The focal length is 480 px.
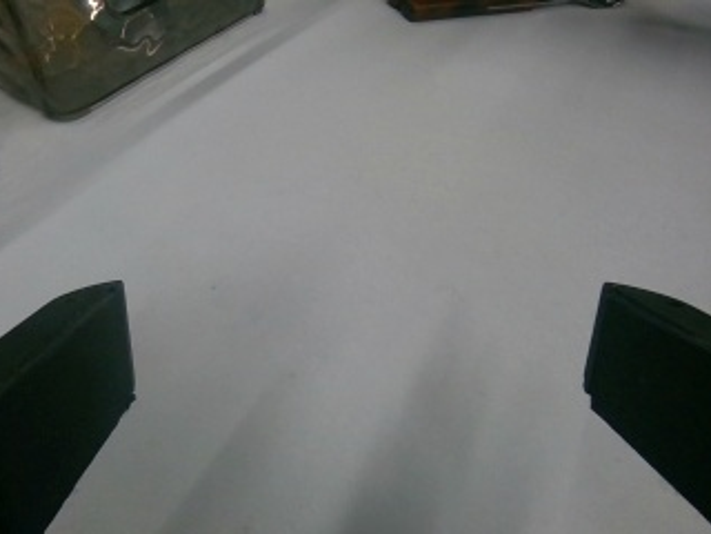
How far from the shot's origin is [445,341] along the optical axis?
0.16m

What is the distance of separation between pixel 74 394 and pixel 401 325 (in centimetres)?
10.9

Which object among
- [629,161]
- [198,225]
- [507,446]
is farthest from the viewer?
[629,161]

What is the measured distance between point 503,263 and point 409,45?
6.30 inches

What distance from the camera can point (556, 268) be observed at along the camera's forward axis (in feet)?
0.62

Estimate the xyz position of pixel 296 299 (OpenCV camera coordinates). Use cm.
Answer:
(-2.0, 1.1, 16.0)

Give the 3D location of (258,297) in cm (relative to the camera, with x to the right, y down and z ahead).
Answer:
(-3.2, 1.0, 15.7)

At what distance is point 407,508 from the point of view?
12.6 centimetres

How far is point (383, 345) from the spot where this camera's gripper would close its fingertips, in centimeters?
4.6

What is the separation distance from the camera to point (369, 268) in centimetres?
17.4

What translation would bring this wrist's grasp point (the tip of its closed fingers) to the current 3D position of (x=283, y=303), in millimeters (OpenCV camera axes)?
(-23, 5, 44)

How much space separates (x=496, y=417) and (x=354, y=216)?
0.09m

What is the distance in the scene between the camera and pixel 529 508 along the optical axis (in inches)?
5.22

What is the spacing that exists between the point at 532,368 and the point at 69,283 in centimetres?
15.1

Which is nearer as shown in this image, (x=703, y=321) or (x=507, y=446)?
(x=703, y=321)

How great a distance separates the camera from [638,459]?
0.484ft

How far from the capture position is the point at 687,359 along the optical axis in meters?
0.07

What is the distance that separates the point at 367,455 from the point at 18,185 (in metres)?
0.15

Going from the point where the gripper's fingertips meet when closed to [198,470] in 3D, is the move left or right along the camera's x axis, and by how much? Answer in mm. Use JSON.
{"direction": "left", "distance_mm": 40}

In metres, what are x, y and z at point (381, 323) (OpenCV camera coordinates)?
(0.008, 0.019, 0.160)

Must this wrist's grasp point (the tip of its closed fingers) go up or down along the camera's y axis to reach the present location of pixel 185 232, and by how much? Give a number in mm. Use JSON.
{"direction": "up", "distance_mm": 20}

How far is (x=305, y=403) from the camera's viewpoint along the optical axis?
13.8 centimetres

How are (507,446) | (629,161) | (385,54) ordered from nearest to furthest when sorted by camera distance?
(507,446)
(629,161)
(385,54)

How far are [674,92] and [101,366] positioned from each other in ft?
1.10

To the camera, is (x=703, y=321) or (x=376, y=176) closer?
(x=703, y=321)

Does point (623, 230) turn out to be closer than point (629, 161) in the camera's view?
Yes

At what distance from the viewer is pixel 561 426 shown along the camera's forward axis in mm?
149
